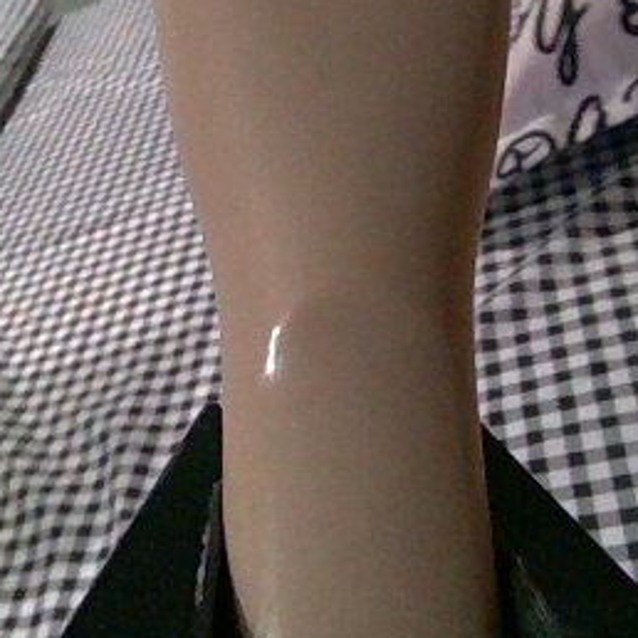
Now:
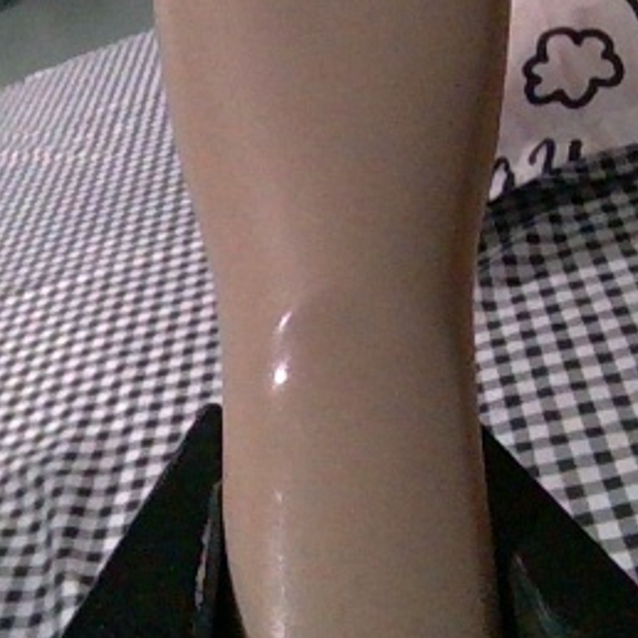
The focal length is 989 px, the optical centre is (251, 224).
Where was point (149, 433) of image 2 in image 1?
[214, 389]
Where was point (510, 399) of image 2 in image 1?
[596, 366]
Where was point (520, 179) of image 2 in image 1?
[614, 118]
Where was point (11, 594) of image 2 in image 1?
[73, 555]
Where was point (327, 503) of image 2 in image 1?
moved
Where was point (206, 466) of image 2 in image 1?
on the gripper
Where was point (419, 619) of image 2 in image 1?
moved
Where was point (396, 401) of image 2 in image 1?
moved
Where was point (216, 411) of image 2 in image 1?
on the gripper
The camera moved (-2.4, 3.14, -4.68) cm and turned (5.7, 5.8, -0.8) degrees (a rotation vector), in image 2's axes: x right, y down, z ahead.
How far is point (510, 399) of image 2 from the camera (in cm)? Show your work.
Same point in image 1: (596, 366)
Lens distortion: small
Without the rotation = (596, 366) rotated by (-5.7, -5.8, 0.8) degrees = (490, 467)
Shift in y = 467 − 399 = 68 px
Pixels from centre = 467 − 224 = 243 px
Depth = (focal length × move down − pixels from centre × move ahead) ÷ shift = (989 × 3.14 − 243 × (-4.68)) ÷ 68 = (3105.46 − (-1137.24)) ÷ 68 = 4242.7 ÷ 68 = 62.4 cm
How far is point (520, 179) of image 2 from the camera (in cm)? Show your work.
Same point in image 1: (614, 118)
Lens distortion: small
Without the rotation = (614, 118) rotated by (-5.7, -5.8, 0.8) degrees = (503, 223)
Shift in y = 223 − 179 = 44 px
Pixels from centre = 223 − 224 = -1 px
Depth = (focal length × move down − pixels from centre × move ahead) ÷ shift = (989 × 3.14 − (-1) × (-4.68)) ÷ 44 = (3105.46 − 4.68) ÷ 44 = 3100.78 ÷ 44 = 70.5 cm
